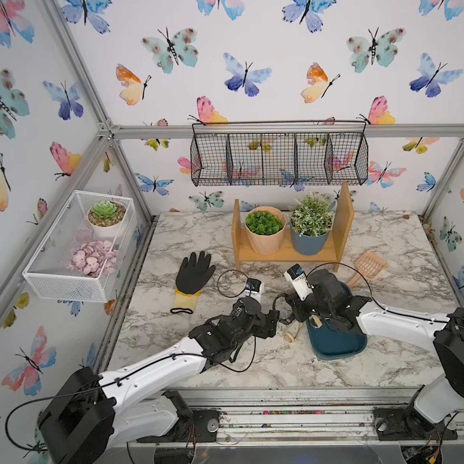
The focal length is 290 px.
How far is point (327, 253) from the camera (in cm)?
102.1
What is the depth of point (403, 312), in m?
0.562
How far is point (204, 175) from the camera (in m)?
1.001
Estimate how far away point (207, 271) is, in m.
1.015
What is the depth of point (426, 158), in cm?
103.6
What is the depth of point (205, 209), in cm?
126.4
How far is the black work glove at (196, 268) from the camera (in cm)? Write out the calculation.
Actual size ≈ 12.8 cm
Endpoints: (178, 272), (213, 264)
Size in the image = √((213 - 178)² + (272 - 264)²) = 36 px
Depth = focal length × actual size / size in the image = 290 × 12.8 / 36 = 103.1 cm
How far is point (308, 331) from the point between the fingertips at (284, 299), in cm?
11.6
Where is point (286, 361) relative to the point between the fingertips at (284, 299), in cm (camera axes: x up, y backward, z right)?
-18.2, 1.2, 0.5
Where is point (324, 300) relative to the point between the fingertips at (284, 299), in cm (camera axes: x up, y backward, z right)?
3.1, 17.6, 8.9
